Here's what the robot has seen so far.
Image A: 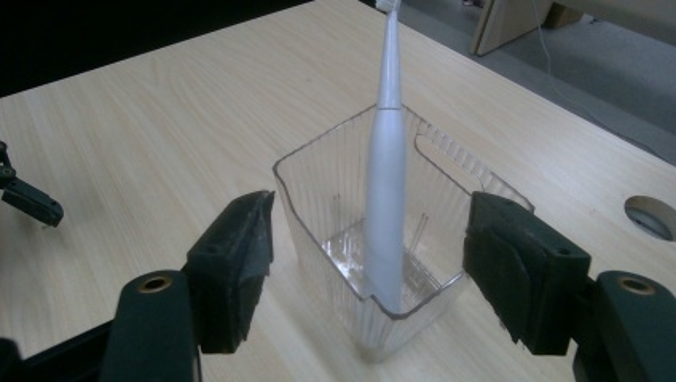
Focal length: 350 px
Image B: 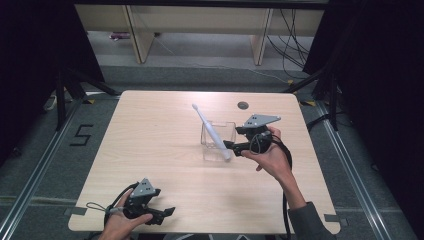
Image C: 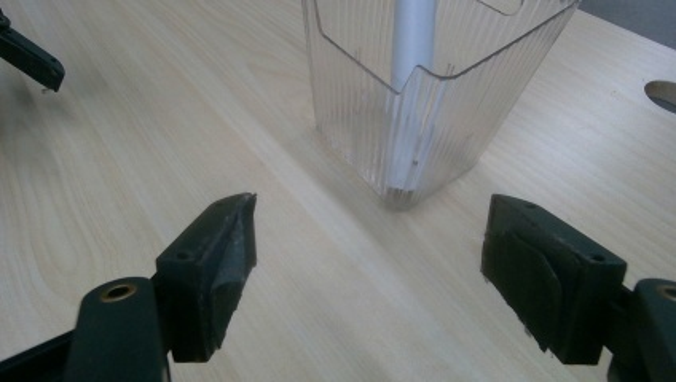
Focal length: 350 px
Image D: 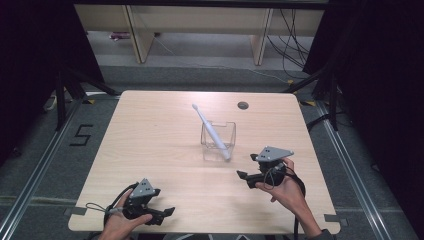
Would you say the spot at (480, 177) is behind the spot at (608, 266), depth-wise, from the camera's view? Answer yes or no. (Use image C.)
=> yes
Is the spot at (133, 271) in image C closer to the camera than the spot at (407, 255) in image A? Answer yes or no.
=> yes
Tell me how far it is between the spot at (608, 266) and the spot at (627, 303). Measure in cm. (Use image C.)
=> 0.8 centimetres
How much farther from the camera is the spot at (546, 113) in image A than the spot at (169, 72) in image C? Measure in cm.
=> 9.2 centimetres
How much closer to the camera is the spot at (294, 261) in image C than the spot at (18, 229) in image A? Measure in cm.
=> 8.7 centimetres
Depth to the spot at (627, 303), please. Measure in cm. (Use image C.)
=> 6.4 centimetres
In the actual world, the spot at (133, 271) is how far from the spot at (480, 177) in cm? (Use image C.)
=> 22.8 centimetres
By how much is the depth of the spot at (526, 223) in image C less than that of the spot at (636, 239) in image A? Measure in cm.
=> 21.1 centimetres
